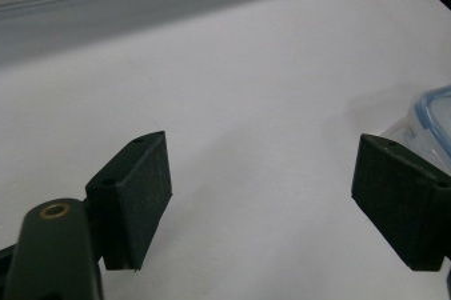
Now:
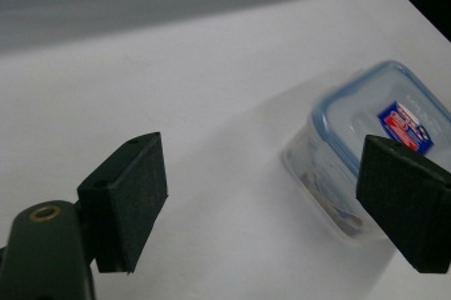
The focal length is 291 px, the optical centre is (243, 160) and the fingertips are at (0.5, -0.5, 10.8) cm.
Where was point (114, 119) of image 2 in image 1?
[118, 122]
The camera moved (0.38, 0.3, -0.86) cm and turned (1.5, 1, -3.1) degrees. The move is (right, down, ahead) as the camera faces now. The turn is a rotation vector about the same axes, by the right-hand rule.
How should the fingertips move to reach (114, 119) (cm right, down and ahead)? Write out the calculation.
Match in image 1: (118, 122)
Lens distortion: small
Corrected for the turn = (118, 122) rotated by (-1.5, -1, 3.1) degrees = (114, 123)
Disparity in y = 123 - 119 = 4 px, too small to triangulate
Estimated depth: about 16.0 cm
Right of the camera = (x - centre x) * depth / focal length = (114 - 243) * 16.0 / 291 = -7.1 cm
Down from the camera = (y - centre y) * depth / focal length = (119 - 160) * 16.0 / 291 = -2.3 cm
From the fingertips = (right, down, depth) - fingertips = (-7.1, -2.3, 16.0) - (0.5, -0.5, 10.8) = (-7.6, -1.8, 5.2) cm
Between the fingers? no
